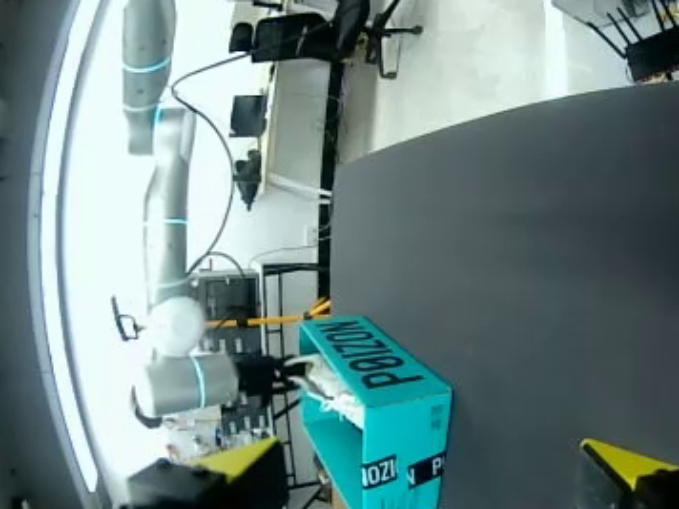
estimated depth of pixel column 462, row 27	70.7 in
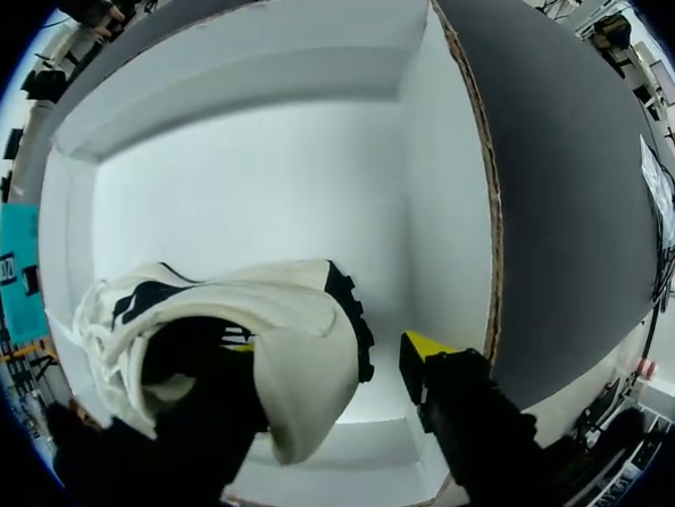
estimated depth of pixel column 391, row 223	6.5 in
